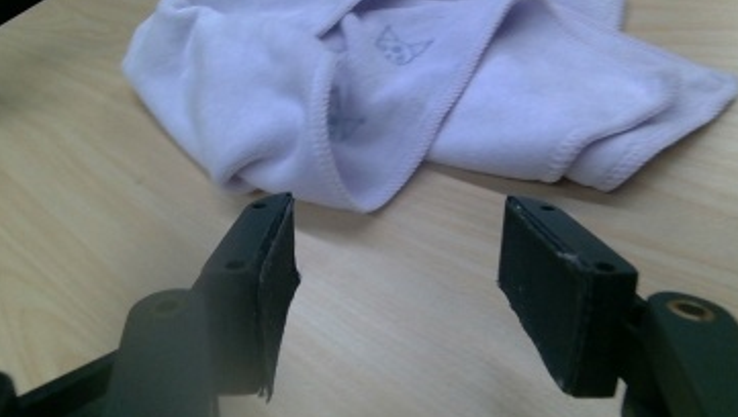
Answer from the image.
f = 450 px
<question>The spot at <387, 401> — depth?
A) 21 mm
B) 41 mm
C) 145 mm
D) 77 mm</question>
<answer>C)</answer>
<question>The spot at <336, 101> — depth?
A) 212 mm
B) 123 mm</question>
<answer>A)</answer>
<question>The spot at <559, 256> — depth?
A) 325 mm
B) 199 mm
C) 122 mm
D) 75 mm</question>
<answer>D)</answer>
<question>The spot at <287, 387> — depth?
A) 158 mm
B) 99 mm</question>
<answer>A)</answer>
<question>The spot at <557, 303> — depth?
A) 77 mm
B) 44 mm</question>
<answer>A)</answer>
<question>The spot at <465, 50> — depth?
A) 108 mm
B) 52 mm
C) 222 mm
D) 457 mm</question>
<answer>C)</answer>
